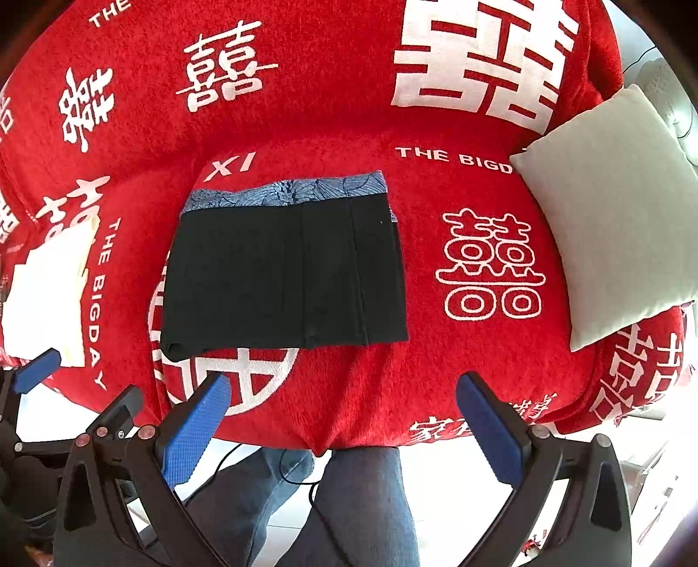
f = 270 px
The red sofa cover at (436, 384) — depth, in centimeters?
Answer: 30.9
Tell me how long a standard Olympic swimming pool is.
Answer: A standard Olympic swimming pool is 50 metres long.
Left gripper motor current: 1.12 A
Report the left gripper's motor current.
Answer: The left gripper's motor current is 1.12 A.
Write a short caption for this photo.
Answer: Folded dark garment on a red-covered sofa
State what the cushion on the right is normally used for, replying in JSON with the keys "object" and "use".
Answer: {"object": "cushion", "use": "supporting the back or head when sitting or lying down"}
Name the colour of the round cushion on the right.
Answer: The cushion is square, and it's pale grey.
